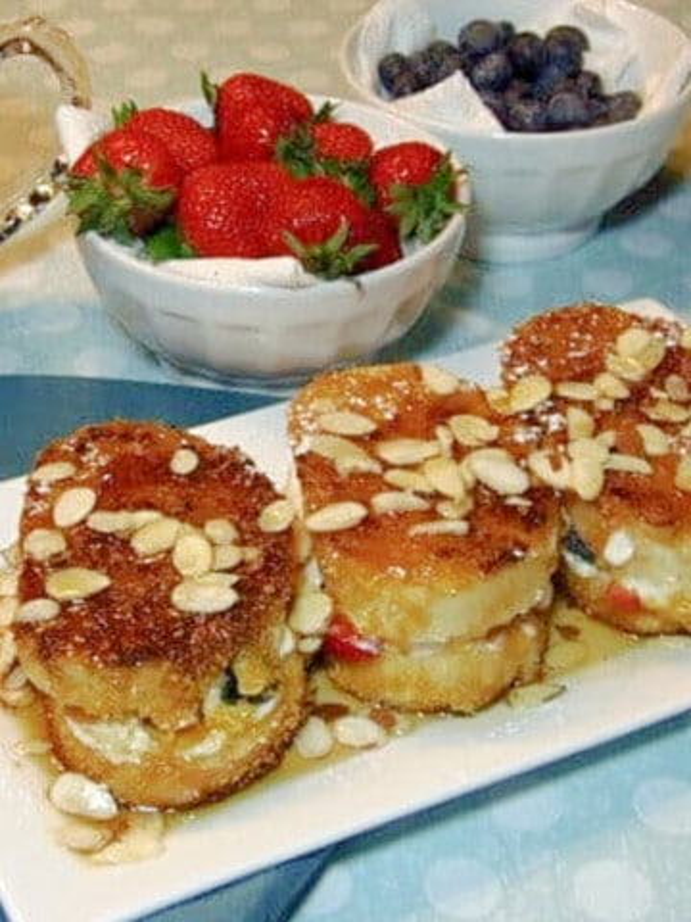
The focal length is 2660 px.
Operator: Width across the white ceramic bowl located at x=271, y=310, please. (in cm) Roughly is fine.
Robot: 11 centimetres
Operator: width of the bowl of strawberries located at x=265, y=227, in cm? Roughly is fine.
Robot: 12 centimetres
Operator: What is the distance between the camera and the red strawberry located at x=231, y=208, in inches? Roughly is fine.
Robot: 33 inches
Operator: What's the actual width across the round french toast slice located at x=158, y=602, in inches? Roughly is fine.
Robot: 3 inches
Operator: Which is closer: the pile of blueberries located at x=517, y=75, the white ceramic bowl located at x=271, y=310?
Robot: The white ceramic bowl
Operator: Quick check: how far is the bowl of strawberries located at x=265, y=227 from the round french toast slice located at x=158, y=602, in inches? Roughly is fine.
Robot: 7 inches
